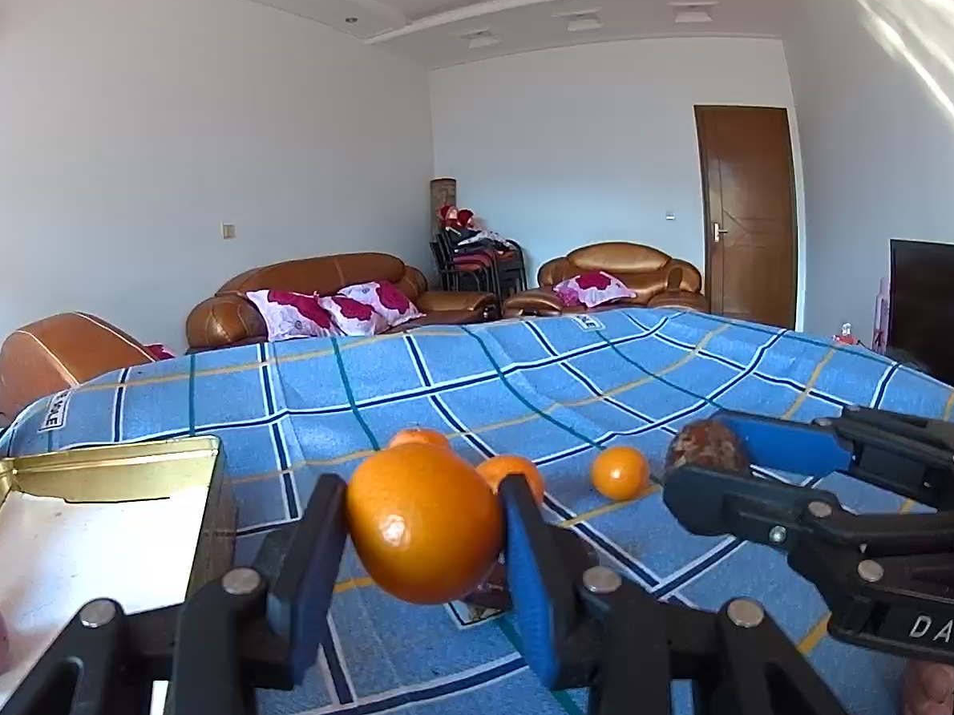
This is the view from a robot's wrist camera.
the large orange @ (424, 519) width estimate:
0.033m
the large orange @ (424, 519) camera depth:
0.098m
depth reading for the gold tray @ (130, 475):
0.298m
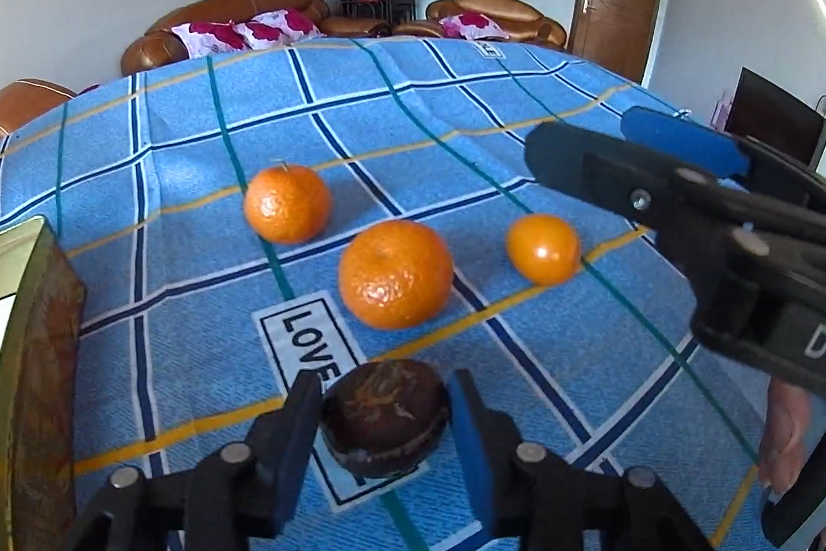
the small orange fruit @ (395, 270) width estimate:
0.046m
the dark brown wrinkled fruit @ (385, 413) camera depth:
0.106m
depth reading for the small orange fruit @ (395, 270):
0.144m
